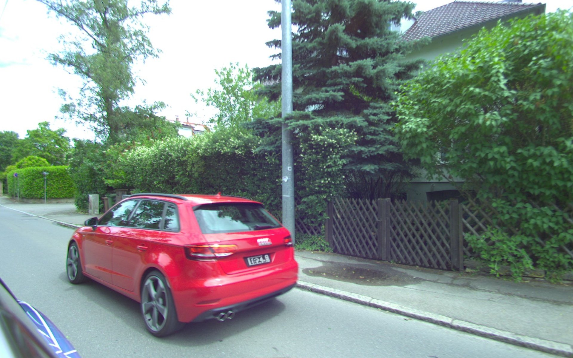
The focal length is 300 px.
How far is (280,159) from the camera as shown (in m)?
7.43

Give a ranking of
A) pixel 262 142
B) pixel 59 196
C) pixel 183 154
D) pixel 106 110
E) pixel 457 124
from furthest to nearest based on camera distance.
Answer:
pixel 59 196, pixel 106 110, pixel 183 154, pixel 262 142, pixel 457 124

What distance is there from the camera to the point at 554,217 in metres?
4.30

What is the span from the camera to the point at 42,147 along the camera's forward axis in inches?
1812

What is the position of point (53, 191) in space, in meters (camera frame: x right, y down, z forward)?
(-21.16, 1.25, 27.60)

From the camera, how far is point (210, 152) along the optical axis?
8.93 meters

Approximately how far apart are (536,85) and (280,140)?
4.82 m

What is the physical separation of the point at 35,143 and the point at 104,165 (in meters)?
42.0

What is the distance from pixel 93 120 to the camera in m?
17.6

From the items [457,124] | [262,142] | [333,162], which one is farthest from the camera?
[262,142]

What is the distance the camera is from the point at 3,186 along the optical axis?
41.2 metres

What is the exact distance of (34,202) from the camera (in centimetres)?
2740

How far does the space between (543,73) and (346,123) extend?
11.0ft

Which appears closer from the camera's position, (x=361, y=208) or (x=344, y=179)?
(x=361, y=208)

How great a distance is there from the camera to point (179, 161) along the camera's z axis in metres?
10.6

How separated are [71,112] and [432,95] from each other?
17563mm

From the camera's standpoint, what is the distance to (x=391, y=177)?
11.7 m

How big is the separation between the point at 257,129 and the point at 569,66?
5.94 m

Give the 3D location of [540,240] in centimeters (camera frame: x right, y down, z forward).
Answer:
(396, 92, 455)

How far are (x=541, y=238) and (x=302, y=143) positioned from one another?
181 inches

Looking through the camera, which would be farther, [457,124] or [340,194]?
[340,194]

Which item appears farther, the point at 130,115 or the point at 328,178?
the point at 130,115

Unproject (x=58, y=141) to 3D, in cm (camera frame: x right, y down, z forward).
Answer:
(-3552, -563, 4726)
